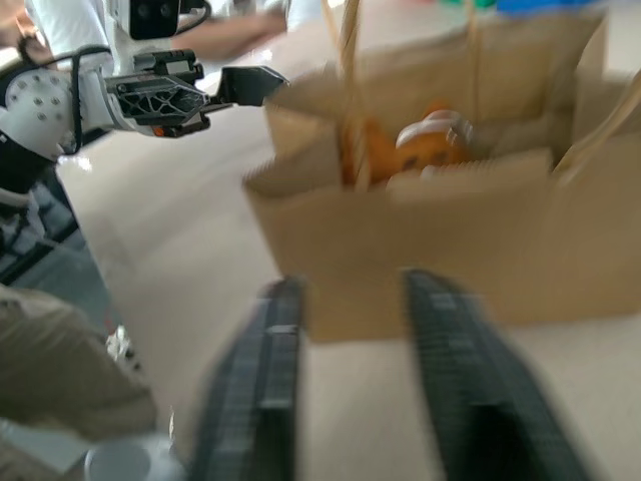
Guess how far point (473, 138) is from the lens.
That's 27.9 centimeters.
Guess how far point (171, 63) is from the lens.
That's 29.5 centimeters.
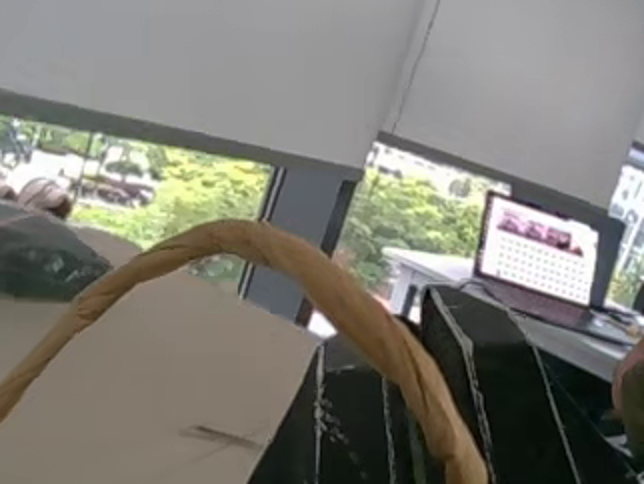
Guess how far point (503, 219) is from the lens.
That's 158.0 centimeters.
Guess how far point (175, 423) is from the lens.
That's 46.5 centimeters.
